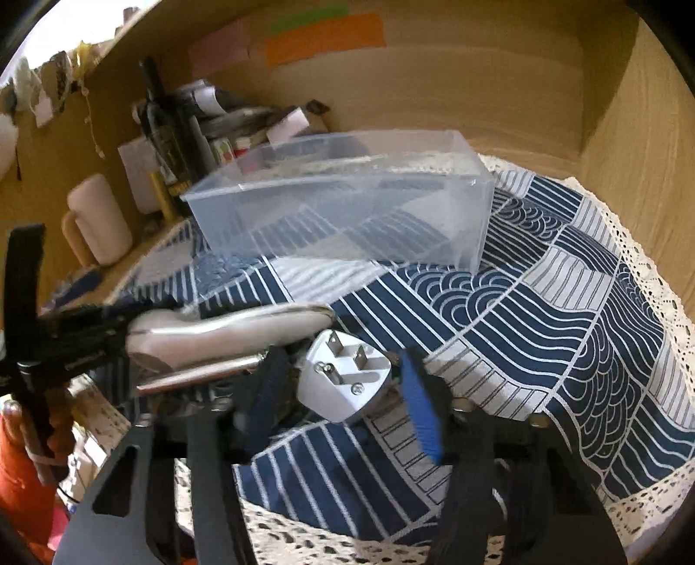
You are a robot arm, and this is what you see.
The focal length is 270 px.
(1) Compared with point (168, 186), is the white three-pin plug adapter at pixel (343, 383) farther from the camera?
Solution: no
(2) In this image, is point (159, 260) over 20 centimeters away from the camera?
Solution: yes
